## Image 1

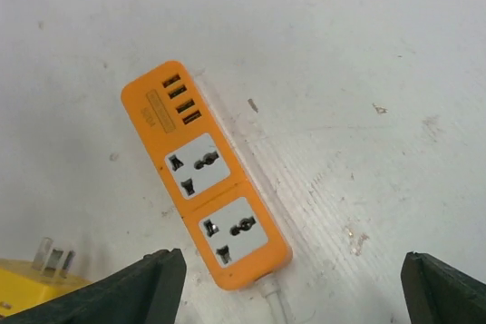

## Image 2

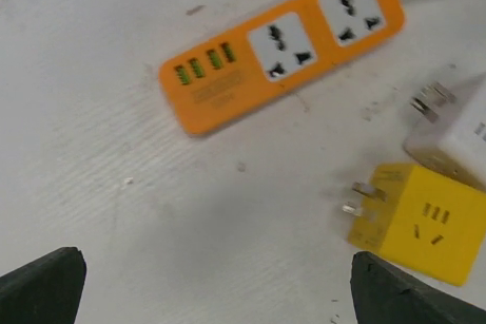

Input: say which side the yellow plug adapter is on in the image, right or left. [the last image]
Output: Right.
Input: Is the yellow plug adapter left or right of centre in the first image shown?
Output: Left.
